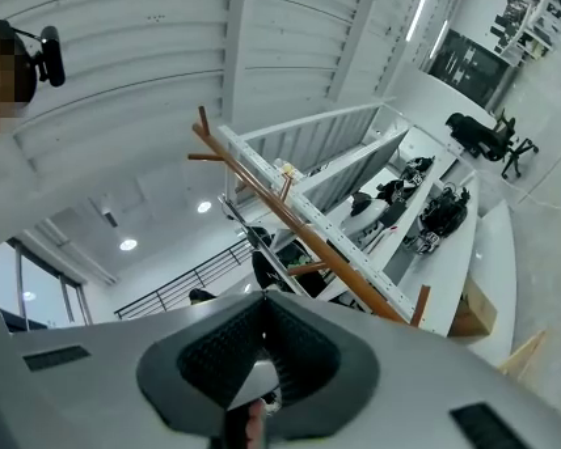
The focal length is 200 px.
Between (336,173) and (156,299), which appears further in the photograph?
(156,299)

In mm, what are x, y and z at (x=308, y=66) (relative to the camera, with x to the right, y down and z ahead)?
(383, -1937, 1970)

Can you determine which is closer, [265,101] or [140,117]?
[140,117]

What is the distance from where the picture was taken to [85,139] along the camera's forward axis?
1.04m

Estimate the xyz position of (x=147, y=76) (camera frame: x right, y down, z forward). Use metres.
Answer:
(-0.993, -1.076, 1.032)

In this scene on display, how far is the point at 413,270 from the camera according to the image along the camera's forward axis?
4.134ft

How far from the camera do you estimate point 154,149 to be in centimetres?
156.3

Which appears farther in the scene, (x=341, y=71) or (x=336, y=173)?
(x=341, y=71)

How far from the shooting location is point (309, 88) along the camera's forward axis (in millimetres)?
2288

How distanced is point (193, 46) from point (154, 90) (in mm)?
477

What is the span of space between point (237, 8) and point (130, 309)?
21.481ft

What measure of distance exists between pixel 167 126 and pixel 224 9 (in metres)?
1.12

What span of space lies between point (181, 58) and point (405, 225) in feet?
6.08

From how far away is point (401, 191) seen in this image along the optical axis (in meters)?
1.26

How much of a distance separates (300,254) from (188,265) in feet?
15.95

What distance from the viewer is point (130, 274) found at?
4.83 m

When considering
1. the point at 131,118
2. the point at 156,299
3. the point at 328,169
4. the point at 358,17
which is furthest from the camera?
the point at 156,299

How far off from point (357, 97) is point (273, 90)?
88.00 inches

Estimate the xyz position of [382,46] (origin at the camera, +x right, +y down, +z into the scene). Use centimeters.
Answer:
(190.6, -308.3, 248.5)

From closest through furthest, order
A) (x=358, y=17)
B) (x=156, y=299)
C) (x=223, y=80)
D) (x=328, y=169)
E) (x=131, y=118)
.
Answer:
(x=328, y=169) → (x=131, y=118) → (x=223, y=80) → (x=358, y=17) → (x=156, y=299)

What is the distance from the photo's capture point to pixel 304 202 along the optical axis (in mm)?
751

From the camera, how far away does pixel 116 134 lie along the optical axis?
119.6 cm

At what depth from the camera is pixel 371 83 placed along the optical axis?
3194 mm
